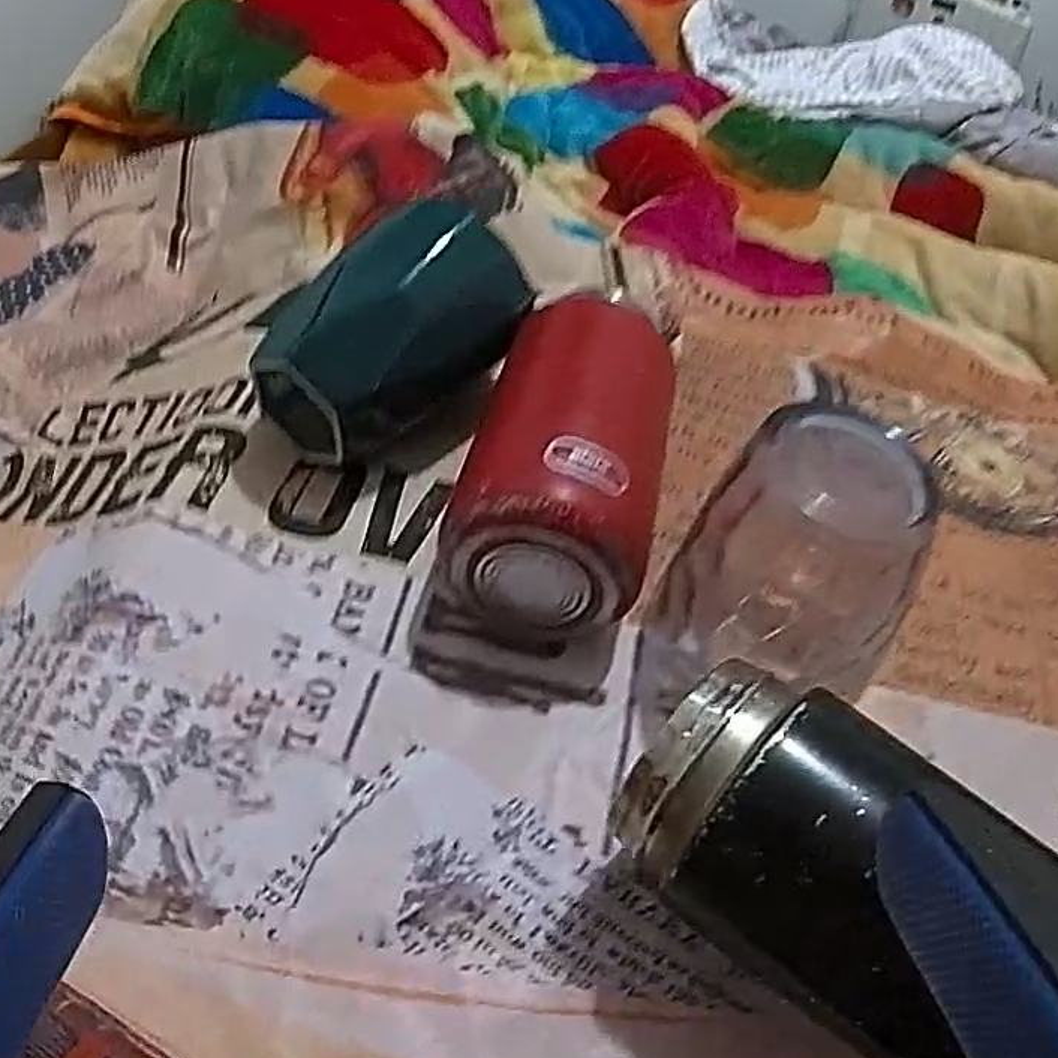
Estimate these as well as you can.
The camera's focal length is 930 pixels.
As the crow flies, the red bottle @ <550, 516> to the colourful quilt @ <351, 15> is 60.1 cm.
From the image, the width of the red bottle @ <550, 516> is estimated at 5.5 cm.
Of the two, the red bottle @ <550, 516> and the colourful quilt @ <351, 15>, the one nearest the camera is the red bottle.
